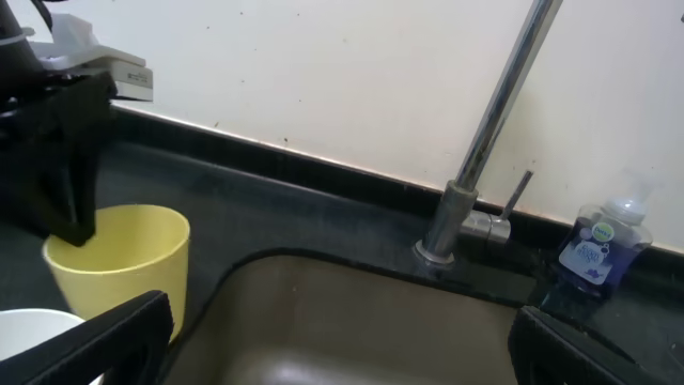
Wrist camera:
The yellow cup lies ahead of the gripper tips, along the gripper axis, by 3 inches.
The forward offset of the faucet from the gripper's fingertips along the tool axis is 10 inches.
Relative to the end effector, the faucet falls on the right.
